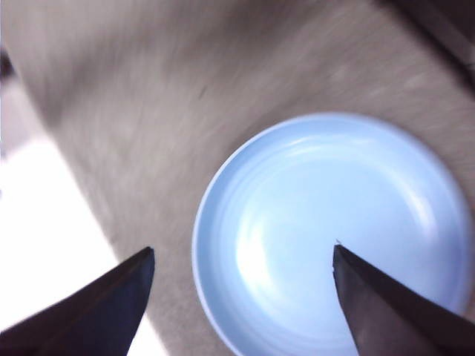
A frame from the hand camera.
[INFO] the blue plate at (334, 230) horizontal side vs hand: Right
[INFO] forward reach from the gripper tips to the blue plate at (334, 230): 5.0 inches
